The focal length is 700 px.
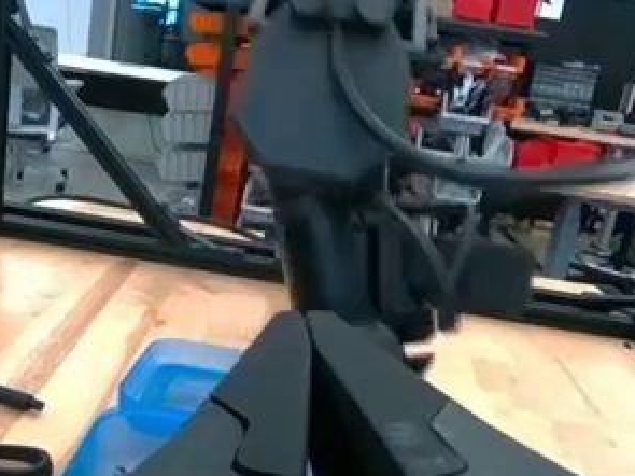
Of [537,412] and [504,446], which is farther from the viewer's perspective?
[537,412]

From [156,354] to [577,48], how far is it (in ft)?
12.804

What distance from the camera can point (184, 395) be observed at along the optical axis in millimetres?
480

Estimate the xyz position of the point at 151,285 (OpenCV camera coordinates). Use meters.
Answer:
(-0.163, 0.046, 0.668)

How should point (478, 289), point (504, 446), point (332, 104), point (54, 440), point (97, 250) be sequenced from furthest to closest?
point (97, 250), point (54, 440), point (478, 289), point (332, 104), point (504, 446)

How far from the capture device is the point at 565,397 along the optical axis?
59.6 centimetres

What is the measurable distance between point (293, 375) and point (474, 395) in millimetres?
516

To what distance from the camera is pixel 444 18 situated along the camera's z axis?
2.081 meters

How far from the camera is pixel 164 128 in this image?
8.837ft

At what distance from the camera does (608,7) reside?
395.9 cm

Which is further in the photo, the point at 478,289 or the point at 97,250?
the point at 97,250

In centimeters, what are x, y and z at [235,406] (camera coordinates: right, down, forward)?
(-0.9, 1.7, 7.2)

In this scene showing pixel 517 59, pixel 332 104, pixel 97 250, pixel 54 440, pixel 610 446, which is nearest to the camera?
pixel 332 104

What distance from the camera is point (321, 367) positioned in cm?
8.6

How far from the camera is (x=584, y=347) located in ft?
2.320

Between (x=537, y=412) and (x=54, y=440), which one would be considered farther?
(x=537, y=412)

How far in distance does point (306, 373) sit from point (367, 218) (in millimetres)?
228

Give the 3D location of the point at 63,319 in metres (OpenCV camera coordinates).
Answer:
(-0.212, 0.068, 0.563)

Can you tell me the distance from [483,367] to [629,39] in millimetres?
3844

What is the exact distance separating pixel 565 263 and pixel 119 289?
2276 millimetres

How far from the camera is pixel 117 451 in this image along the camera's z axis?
0.389 m

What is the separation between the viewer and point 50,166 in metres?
3.615

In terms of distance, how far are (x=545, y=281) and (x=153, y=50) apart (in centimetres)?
419.6
